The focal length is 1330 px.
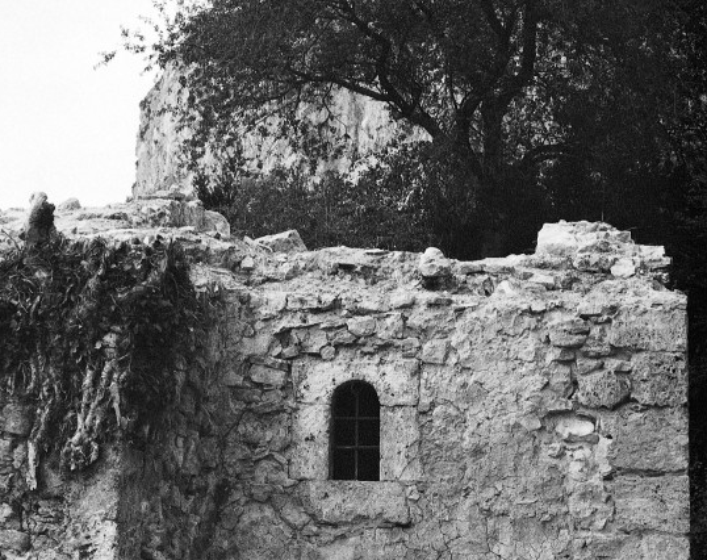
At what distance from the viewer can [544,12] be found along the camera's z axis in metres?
18.4

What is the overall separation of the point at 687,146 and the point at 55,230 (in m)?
11.1

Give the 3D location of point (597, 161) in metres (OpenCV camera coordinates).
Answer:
(3.39, -1.65, 18.46)

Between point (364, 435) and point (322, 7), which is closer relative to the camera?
point (364, 435)

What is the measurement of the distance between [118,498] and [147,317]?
3.86 feet

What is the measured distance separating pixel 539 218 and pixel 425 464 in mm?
9382

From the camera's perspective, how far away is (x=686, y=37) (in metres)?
18.6

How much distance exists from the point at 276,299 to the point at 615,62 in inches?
401

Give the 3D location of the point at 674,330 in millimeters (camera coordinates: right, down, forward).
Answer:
(2273, 358, 9396)

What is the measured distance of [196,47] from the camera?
19.9 metres

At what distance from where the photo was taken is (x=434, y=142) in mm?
18594

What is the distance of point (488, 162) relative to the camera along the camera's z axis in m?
18.6

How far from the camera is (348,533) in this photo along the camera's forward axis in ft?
30.7

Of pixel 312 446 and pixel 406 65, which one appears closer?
pixel 312 446

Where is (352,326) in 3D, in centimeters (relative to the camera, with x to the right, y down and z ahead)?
(0, 34, 957)

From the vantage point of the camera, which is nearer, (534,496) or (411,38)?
(534,496)

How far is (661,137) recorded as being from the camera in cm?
1780

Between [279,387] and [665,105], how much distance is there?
995 centimetres

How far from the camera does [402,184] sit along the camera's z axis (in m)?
19.3

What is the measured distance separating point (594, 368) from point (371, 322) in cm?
162

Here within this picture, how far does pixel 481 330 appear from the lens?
9481mm
